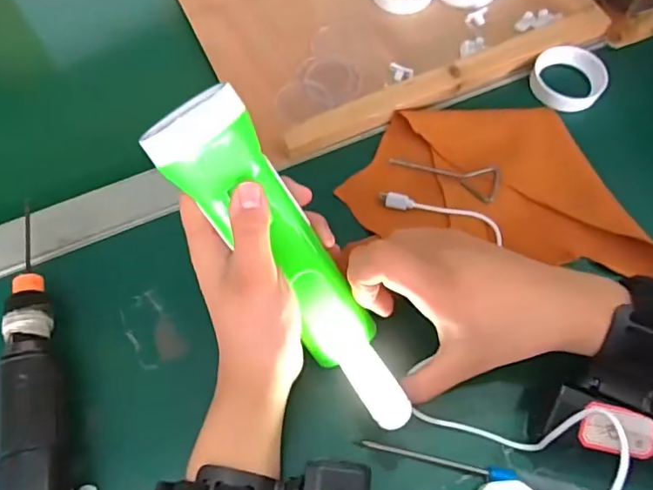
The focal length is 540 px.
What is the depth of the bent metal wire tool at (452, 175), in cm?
38.8
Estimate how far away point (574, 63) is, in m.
0.413
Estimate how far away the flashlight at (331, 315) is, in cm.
28.0
